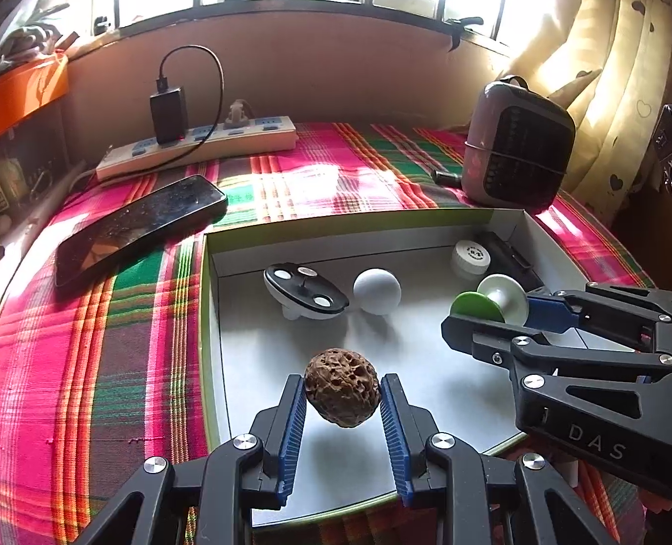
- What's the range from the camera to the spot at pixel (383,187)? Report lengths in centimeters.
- Roughly 28.7 centimeters.
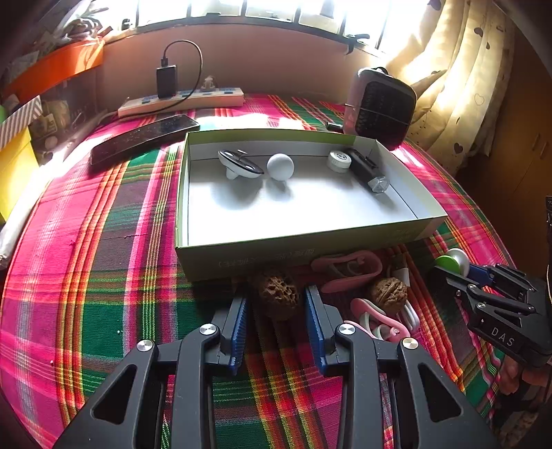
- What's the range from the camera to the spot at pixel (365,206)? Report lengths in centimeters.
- Roughly 20.2 centimeters.
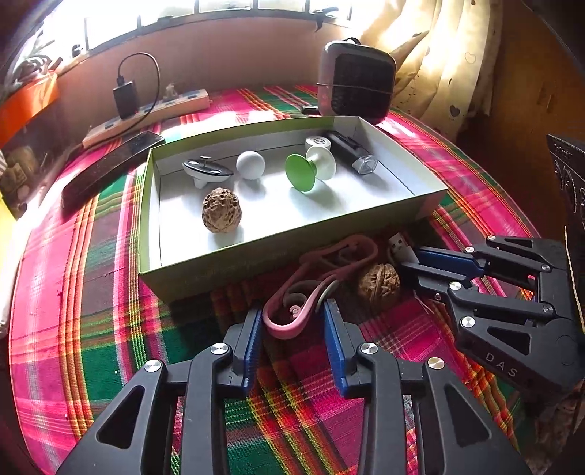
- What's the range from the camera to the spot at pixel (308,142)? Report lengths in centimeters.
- Roughly 21.0 centimeters.
